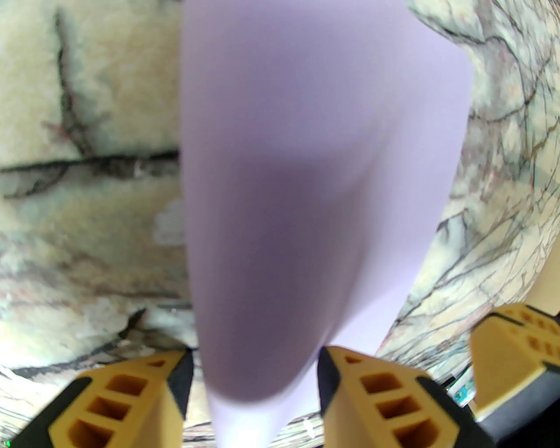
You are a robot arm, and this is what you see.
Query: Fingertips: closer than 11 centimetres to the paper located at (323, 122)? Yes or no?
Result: yes
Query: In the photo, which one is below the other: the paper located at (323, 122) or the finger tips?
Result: the finger tips
